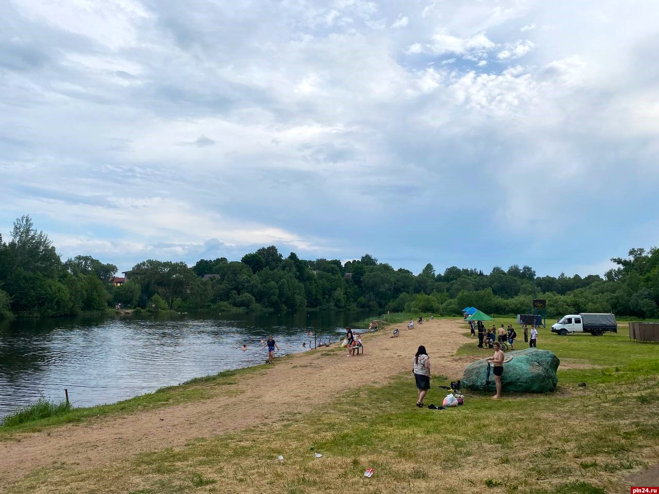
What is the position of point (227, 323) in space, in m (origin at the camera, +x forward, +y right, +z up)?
(79.69, -17.88, -13.53)

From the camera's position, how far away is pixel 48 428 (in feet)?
47.4

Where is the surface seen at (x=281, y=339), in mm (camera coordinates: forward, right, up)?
(54594, -5736, -11193)

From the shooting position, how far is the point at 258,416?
1419 centimetres

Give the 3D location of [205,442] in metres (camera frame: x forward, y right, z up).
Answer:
(11.26, -3.08, -4.85)

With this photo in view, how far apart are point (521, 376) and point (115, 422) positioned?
45.4 feet

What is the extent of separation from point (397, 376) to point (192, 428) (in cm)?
1043

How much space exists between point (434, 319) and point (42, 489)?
74730mm

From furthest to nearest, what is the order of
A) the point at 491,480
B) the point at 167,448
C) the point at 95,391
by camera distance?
1. the point at 95,391
2. the point at 167,448
3. the point at 491,480

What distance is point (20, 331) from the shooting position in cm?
5853

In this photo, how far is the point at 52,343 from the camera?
46.5 metres

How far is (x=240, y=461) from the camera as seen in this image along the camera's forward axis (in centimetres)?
948

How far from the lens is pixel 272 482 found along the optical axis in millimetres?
8133

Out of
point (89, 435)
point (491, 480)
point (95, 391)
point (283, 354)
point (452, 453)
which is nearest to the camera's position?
point (491, 480)

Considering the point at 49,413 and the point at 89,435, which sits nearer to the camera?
the point at 89,435

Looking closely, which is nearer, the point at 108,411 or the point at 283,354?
the point at 108,411

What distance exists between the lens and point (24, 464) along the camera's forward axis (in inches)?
416

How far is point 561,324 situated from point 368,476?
1763 inches

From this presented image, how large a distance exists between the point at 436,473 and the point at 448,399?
6.79m

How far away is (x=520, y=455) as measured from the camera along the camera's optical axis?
8.34m

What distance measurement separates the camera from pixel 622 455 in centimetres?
766

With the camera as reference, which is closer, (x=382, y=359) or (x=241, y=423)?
(x=241, y=423)

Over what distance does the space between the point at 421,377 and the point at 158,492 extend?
363 inches
